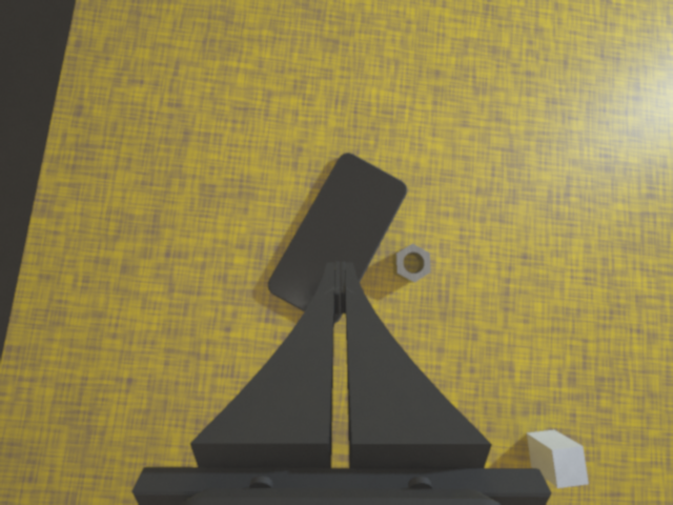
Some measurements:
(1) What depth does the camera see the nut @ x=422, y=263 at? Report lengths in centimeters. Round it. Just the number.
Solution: 33
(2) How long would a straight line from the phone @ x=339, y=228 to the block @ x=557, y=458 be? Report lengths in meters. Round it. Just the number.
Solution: 0.28
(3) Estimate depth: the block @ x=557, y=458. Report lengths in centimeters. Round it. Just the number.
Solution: 29
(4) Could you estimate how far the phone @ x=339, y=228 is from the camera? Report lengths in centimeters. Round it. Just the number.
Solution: 33
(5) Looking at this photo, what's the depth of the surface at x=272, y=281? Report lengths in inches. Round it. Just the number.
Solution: 13
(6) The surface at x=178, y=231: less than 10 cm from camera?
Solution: No.
